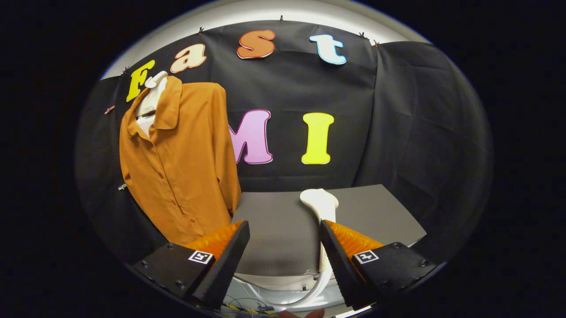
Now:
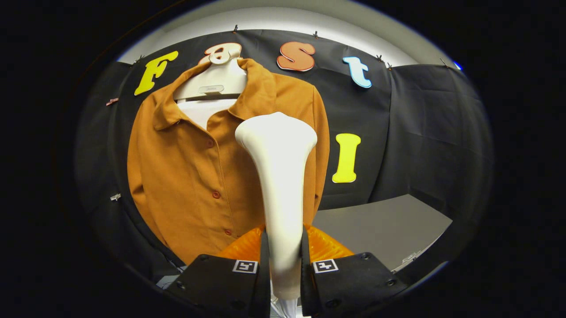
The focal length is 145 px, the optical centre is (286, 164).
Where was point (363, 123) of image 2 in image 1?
[340, 101]
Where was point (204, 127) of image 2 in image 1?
[147, 135]
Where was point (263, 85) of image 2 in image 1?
[172, 99]
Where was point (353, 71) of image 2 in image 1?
[322, 49]
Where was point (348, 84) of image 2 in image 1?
[316, 62]
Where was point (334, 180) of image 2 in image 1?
[304, 161]
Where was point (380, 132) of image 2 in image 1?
[362, 111]
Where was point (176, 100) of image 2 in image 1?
[137, 117]
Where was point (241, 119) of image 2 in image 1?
[160, 129]
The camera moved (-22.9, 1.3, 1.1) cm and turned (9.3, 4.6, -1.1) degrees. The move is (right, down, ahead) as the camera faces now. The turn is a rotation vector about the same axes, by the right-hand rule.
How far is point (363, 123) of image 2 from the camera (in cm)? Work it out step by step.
In image 1: (340, 101)
Lens distortion: too large to triangulate
Estimated depth ~ 73.5 cm
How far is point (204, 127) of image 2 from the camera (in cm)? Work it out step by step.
In image 1: (147, 135)
Lens distortion: too large to triangulate
Estimated depth ~ 19.0 cm
